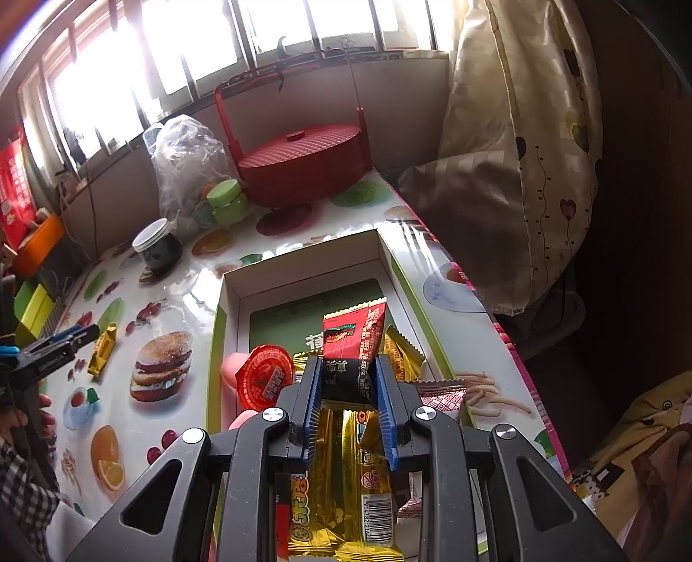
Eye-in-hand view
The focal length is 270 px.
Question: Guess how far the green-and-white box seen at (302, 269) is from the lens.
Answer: 239 millimetres

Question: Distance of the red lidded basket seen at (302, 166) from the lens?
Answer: 335 millimetres

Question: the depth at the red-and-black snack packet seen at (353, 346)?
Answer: 122 millimetres

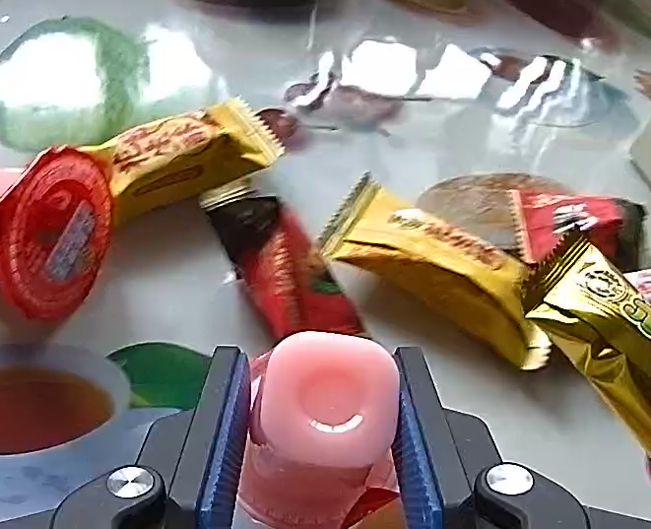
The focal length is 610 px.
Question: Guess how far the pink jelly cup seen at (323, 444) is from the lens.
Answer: 102 millimetres

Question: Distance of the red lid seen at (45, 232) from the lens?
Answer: 147 millimetres

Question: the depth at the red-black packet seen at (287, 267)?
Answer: 170 millimetres

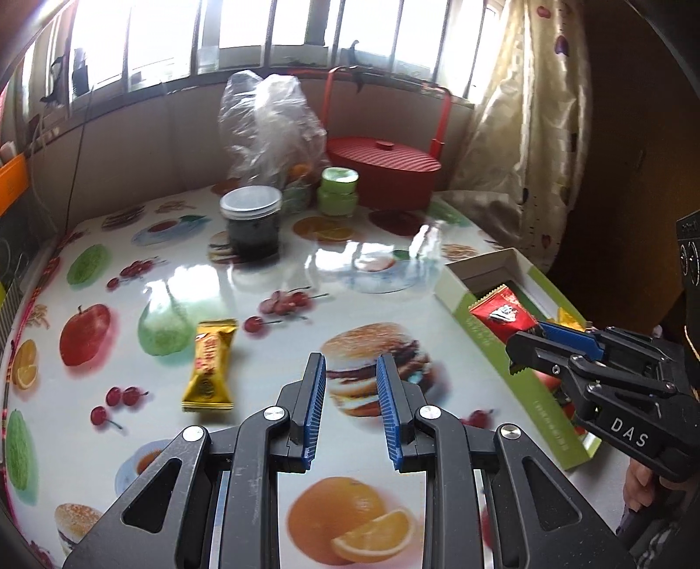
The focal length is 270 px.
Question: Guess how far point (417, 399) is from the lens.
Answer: 87 millimetres

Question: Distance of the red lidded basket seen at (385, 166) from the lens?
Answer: 370 millimetres

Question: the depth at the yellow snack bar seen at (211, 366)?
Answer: 173 millimetres

